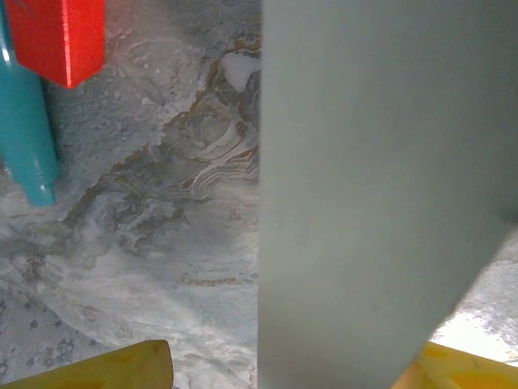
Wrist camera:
**Question:** Looking at this image, if the gripper moves 7cm forward, will the fingertips travel beyond the teal tube?
**Answer:** Nope

**Question:** In the camera image, which side of the teal tube is the hand on: right or left?
**Answer:** Right

**Question:** what sideways direction should the red block at (56, 34) move in to be centred in the image horizontally?
**Answer:** Right

**Question:** Should the gripper go down or up in the frame to widen its gap from the teal tube?
**Answer:** Down

